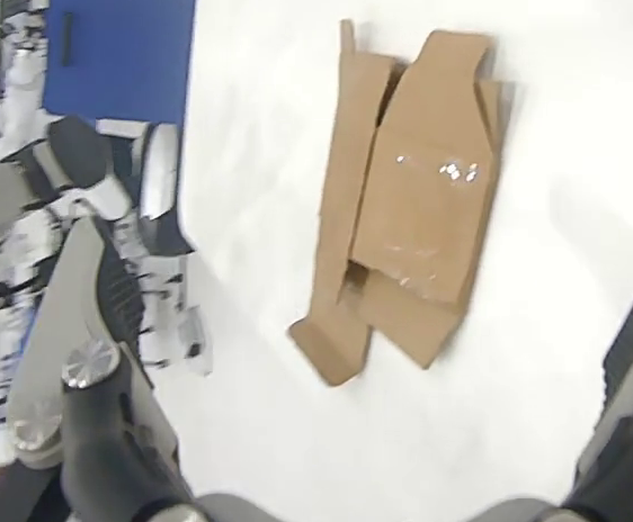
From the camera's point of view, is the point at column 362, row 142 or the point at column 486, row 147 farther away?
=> The point at column 362, row 142
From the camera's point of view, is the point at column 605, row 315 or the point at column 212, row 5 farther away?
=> The point at column 212, row 5
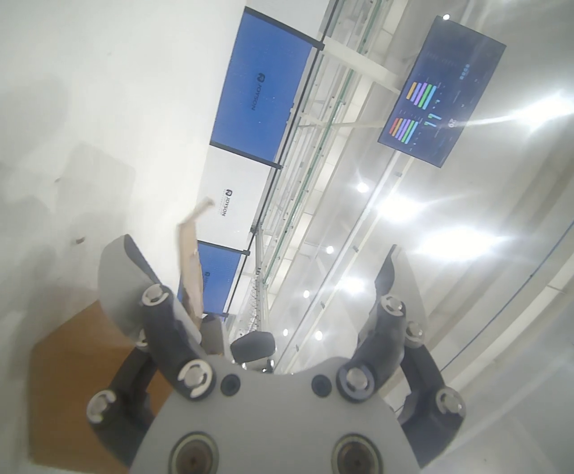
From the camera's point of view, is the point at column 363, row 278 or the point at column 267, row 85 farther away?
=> The point at column 363, row 278
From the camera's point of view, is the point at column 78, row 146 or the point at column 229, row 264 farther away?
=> The point at column 229, row 264
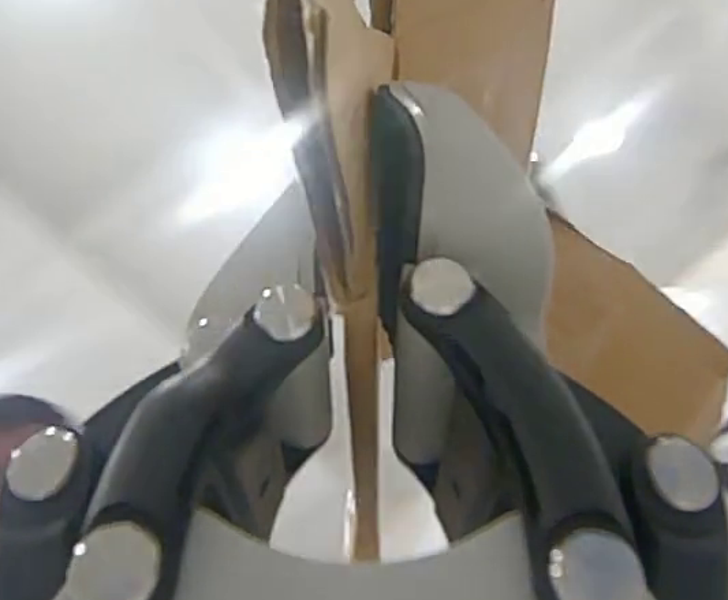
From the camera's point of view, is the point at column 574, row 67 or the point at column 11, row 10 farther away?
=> The point at column 574, row 67
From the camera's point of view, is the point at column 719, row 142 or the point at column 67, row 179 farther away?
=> The point at column 719, row 142
